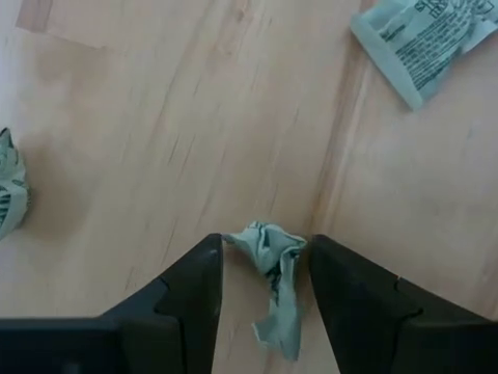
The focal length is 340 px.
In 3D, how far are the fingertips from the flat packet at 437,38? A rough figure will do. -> 9 cm
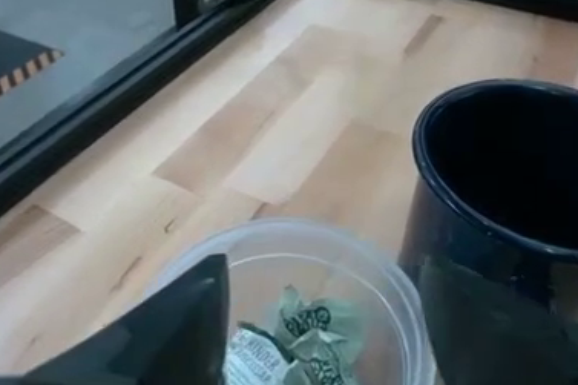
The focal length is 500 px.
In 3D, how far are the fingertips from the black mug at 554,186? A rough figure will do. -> 19 cm
